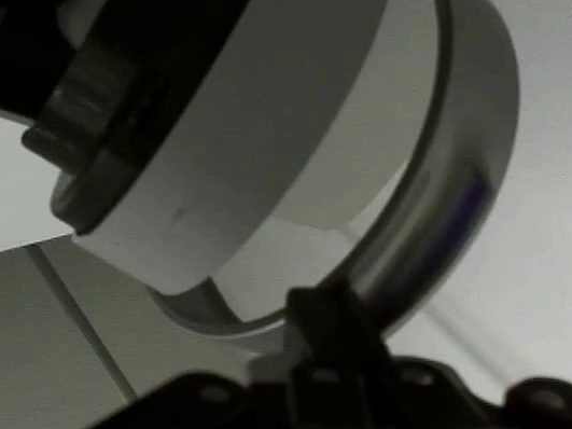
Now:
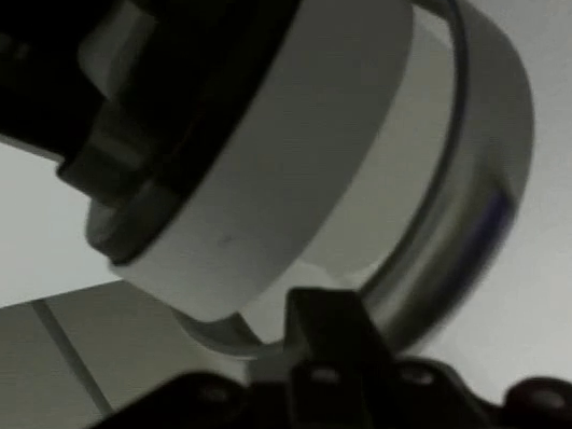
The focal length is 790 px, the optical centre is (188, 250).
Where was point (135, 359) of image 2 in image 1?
[124, 294]
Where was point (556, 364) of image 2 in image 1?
[537, 303]
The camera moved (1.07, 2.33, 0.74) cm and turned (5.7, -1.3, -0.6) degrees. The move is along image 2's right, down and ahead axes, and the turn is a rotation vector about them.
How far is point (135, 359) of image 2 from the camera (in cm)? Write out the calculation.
In image 1: (124, 294)
Lens distortion: small
Without the rotation = (124, 294) rotated by (-5.7, 1.3, 0.6) degrees = (141, 373)
Shift in y = 373 - 359 = 14 px
Pixels from centre = 373 - 250 = 123 px
Depth = (focal length * move down - pixels from centre * move ahead) / shift = (790 * 2.33 - 123 * 0.74) / 14 = (1840.7 - 91.02) / 14 = 1749.68 / 14 = 125.0 cm
